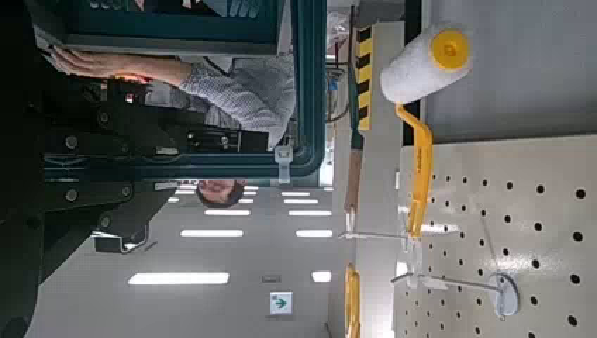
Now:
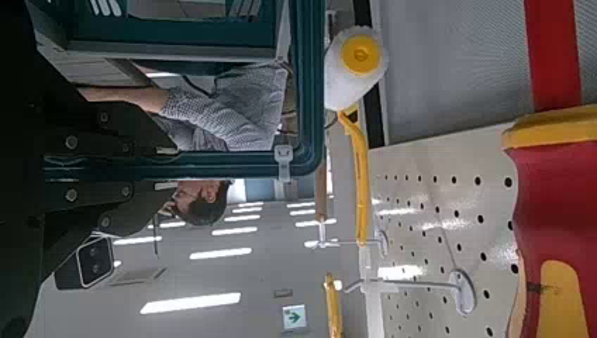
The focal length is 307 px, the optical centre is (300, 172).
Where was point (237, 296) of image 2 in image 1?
[225, 277]
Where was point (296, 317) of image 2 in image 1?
[282, 303]
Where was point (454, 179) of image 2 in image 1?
[509, 185]
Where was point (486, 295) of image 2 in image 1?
[533, 301]
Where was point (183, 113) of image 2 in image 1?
[204, 90]
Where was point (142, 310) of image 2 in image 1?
[131, 281]
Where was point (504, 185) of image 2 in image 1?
[575, 196]
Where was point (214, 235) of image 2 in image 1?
[207, 215]
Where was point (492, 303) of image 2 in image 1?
[539, 310]
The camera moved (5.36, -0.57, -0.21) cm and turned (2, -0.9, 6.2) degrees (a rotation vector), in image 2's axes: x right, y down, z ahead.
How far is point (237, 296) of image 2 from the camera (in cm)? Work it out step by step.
Match in image 1: (225, 277)
Lens distortion: small
Corrected for the turn = (225, 277) rotated by (-2, 0.9, -6.2) degrees = (242, 296)
Shift in x = 242 − 237 = 5 px, too small to triangulate
Estimated depth ≈ 322.1 cm
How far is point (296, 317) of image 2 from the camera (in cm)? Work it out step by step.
Match in image 1: (282, 303)
Lens distortion: small
Corrected for the turn = (282, 303) rotated by (-2, 0.9, -6.2) degrees = (302, 317)
Shift in x = 302 − 296 = 6 px, too small to triangulate
Estimated depth ≈ 306.9 cm
